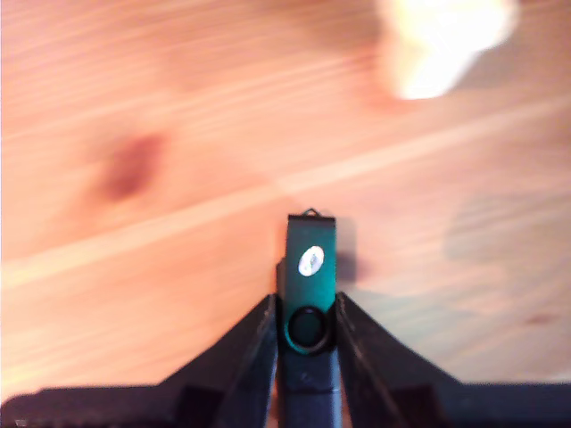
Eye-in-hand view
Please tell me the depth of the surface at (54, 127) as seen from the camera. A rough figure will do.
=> In this image, the depth of the surface at (54, 127) is roughly 17cm.
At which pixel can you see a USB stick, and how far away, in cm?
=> (310, 275), 13cm
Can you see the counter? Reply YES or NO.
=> YES
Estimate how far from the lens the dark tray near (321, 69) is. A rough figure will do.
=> I don't see any dark tray in this image.
